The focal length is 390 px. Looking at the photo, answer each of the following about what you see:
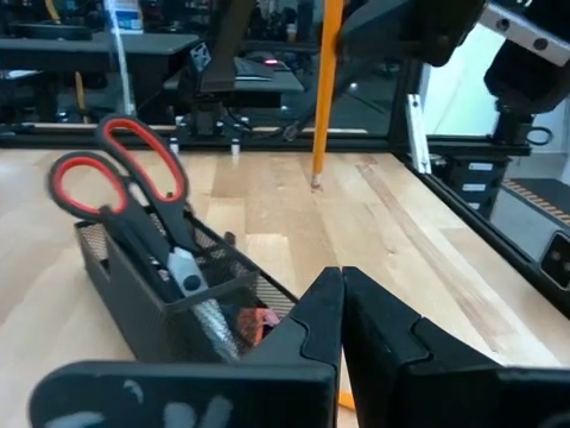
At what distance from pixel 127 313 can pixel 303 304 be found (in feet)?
0.684

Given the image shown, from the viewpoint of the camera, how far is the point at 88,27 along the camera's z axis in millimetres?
1017

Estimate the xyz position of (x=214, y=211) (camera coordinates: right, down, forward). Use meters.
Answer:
(-0.090, -0.004, 0.495)

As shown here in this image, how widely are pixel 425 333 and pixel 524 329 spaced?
31.9 cm

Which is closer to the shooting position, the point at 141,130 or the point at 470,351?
the point at 470,351

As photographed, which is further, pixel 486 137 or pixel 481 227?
pixel 486 137

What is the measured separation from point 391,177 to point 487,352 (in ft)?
1.255

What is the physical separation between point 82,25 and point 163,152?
39.09 inches

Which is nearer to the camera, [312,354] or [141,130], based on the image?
[312,354]

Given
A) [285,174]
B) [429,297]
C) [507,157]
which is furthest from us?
[507,157]

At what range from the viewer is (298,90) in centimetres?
101.9

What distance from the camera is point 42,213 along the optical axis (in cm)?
46.7

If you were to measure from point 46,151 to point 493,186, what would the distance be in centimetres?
85.8

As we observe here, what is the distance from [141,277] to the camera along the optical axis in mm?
208

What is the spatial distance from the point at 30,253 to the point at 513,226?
2651mm

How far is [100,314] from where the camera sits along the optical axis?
314 mm

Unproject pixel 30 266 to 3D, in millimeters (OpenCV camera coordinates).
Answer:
(-244, 51, 369)

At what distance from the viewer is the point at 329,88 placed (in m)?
0.186

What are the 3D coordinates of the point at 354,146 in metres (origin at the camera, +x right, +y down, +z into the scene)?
(0.135, -0.130, 0.745)

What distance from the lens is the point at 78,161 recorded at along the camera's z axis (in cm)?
23.4

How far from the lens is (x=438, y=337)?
65mm

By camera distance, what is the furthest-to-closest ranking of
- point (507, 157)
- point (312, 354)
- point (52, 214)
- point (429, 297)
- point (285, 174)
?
1. point (507, 157)
2. point (285, 174)
3. point (52, 214)
4. point (429, 297)
5. point (312, 354)

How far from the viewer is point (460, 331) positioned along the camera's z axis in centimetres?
31.4
